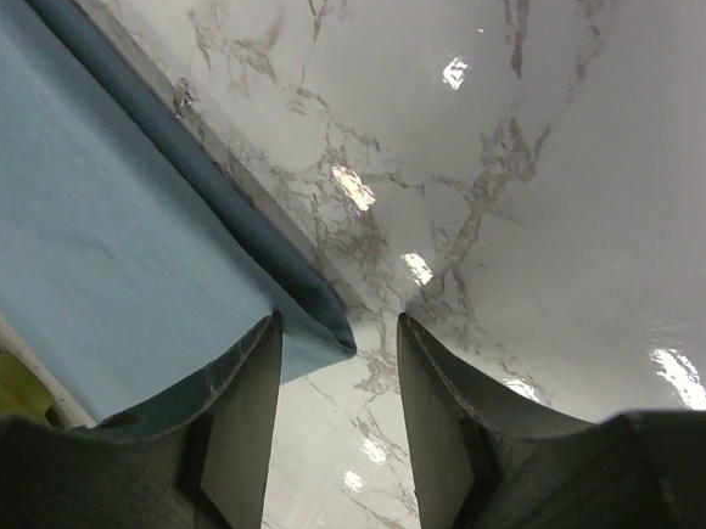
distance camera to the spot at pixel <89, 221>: 187 millimetres
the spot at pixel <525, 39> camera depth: 90 millimetres
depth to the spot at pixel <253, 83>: 127 millimetres
